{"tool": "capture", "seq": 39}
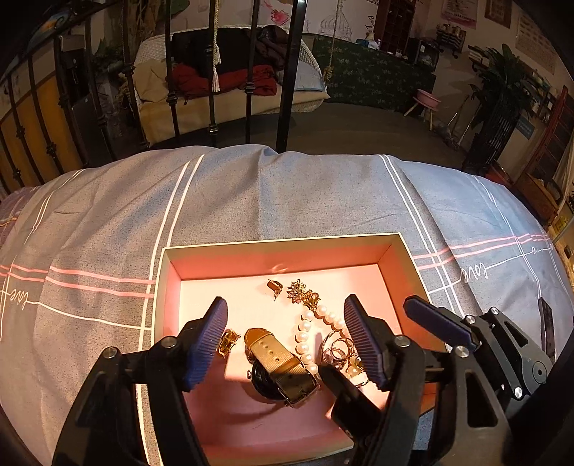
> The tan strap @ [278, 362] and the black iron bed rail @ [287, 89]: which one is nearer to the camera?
the tan strap
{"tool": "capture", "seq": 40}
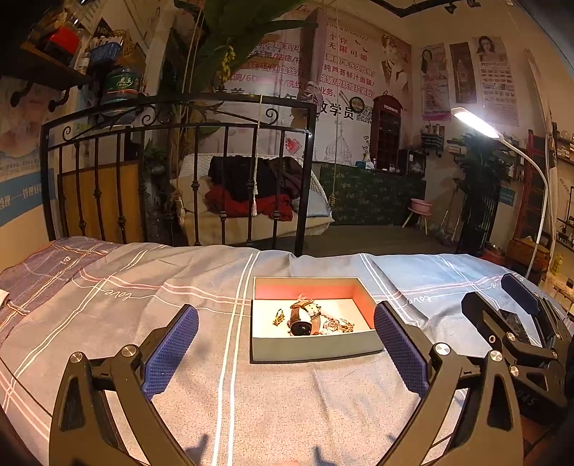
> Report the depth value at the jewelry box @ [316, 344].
256 millimetres
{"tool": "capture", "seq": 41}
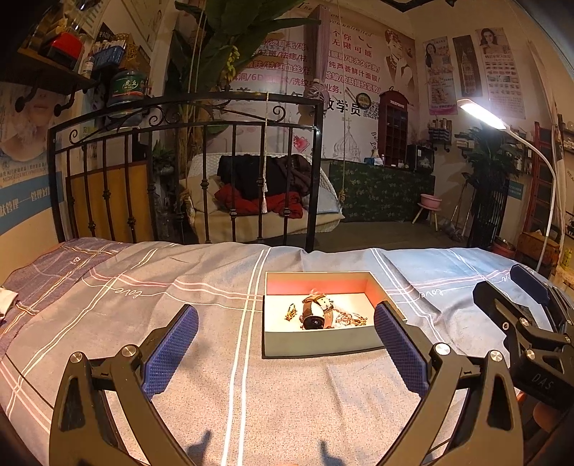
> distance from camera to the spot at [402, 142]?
2694 millimetres
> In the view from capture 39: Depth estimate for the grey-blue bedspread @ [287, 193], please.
249 millimetres
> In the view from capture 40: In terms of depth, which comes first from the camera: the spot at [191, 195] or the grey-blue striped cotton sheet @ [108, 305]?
the grey-blue striped cotton sheet @ [108, 305]
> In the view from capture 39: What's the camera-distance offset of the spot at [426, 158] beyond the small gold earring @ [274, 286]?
1301 millimetres
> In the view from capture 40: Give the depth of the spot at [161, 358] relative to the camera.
66 millimetres
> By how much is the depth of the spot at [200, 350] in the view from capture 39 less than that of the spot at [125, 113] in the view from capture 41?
532 millimetres
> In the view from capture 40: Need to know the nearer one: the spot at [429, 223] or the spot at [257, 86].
the spot at [257, 86]
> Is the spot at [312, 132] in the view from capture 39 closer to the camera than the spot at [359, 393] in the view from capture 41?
no
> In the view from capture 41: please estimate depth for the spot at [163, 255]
473 millimetres
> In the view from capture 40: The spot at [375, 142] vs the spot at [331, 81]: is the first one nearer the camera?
no
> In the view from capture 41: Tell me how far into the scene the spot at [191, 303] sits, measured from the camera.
334 millimetres
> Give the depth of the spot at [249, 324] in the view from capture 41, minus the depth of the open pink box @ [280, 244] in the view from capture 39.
150 millimetres
